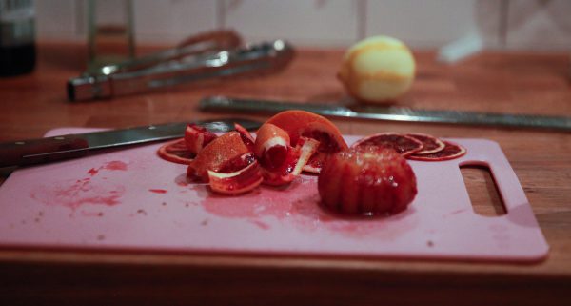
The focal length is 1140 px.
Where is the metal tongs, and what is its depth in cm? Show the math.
Location: (182, 67)
Endpoints: (68, 88), (290, 46)
Apparent size = √((290 − 68)² + (88 − 46)²) = 226 px
Actual size ≈ 22.3 cm
Depth = focal length × actual size ÷ apparent size = 1140 × 22.3 ÷ 226 = 112.5 cm
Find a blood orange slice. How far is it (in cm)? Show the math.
Location: (391, 142)
Endpoints: (355, 142), (422, 145)
Apparent size = √((422 − 355)² + (145 − 142)²) = 67 px
Actual size ≈ 5.2 cm
Depth = focal length × actual size ÷ apparent size = 1140 × 5.2 ÷ 67 = 88.5 cm
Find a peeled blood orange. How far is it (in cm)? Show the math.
Location: (366, 182)
Endpoints: (318, 182), (415, 181)
Apparent size = √((415 − 318)² + (182 − 181)²) = 97 px
Actual size ≈ 6.4 cm
Depth = focal length × actual size ÷ apparent size = 1140 × 6.4 ÷ 97 = 75.2 cm
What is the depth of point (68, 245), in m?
0.723
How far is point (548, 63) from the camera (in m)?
1.231
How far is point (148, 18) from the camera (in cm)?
128.8
